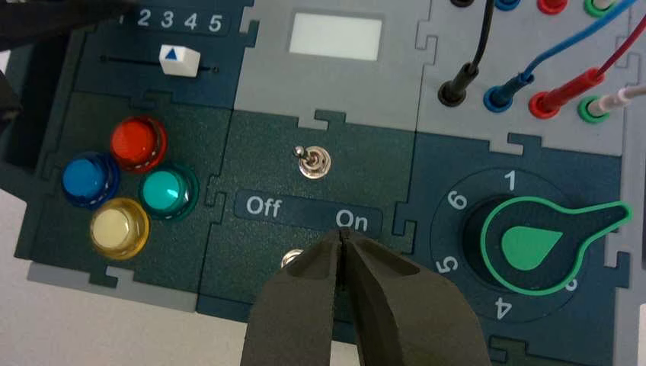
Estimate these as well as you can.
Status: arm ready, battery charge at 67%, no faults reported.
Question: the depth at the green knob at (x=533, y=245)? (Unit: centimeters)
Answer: 13.6cm.

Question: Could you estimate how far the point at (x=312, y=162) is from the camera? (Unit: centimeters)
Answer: 17.0cm.

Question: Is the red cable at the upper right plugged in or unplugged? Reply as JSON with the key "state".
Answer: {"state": "plugged in"}

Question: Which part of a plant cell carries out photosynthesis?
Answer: The chloroplast

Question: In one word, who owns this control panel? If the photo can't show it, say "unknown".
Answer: Unknown

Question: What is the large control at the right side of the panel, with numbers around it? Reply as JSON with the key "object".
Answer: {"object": "rotary knob"}

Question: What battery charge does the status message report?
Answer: The battery charge is reported as 67%.

